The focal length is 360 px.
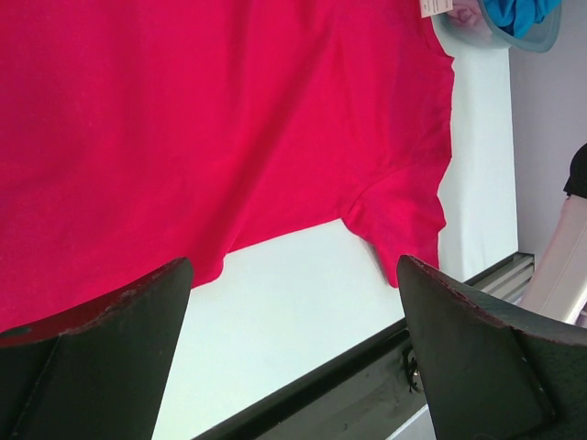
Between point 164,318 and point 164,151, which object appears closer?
point 164,318

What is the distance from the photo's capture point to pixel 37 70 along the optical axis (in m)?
0.241

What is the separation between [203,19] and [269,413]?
1.301 ft

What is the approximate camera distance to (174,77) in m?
0.294

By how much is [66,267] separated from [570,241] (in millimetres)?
474

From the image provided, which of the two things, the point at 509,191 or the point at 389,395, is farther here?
the point at 509,191

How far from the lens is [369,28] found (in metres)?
0.417

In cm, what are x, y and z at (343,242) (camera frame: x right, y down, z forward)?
(5.6, 2.6, 43.0)

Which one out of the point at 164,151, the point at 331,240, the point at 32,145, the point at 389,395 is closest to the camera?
the point at 32,145

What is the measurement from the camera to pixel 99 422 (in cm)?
8.1

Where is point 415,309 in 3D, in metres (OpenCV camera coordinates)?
(0.043, 0.031, 0.126)

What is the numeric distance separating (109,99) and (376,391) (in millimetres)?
459

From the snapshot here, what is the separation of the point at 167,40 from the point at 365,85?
0.232 metres

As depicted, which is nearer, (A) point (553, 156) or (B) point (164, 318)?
(B) point (164, 318)

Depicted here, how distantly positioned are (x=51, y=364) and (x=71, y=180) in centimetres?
23.7

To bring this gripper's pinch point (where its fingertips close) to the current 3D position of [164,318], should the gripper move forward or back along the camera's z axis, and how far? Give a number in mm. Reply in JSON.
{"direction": "back", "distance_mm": 32}

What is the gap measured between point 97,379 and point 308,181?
32.6cm

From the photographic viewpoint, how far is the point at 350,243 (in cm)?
43.7

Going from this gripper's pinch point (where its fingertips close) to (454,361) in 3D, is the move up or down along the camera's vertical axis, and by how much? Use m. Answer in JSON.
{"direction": "down", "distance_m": 0.021}

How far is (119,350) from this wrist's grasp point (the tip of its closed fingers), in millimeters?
76

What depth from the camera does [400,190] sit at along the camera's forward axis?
476 mm

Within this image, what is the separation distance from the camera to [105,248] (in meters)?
0.275

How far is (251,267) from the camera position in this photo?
0.360m

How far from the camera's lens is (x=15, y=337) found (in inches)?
2.64

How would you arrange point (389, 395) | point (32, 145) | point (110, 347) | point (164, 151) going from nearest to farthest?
point (110, 347), point (32, 145), point (164, 151), point (389, 395)

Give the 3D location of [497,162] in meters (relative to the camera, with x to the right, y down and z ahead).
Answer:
(0.359, -0.104, 0.629)

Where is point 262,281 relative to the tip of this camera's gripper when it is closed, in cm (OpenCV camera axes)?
(-3.3, 4.5, 22.0)
